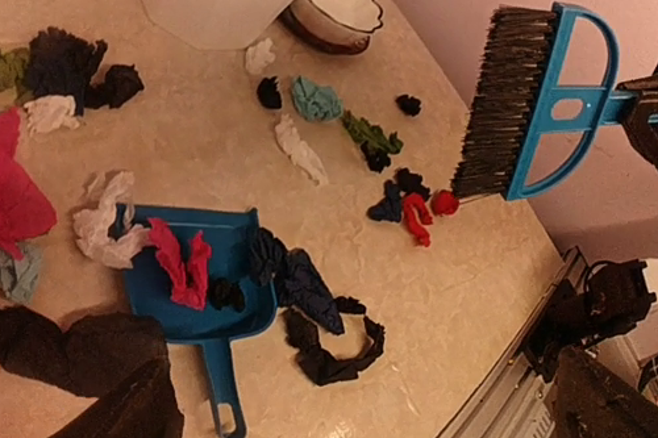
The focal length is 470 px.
Sweeping left in the camera image, does the gripper travel toward or away from the blue dustpan at 211,326?
Toward
Would the blue dustpan at 211,326 need a longer hook than the black scrap at 270,99 to pull it in to the camera?
No
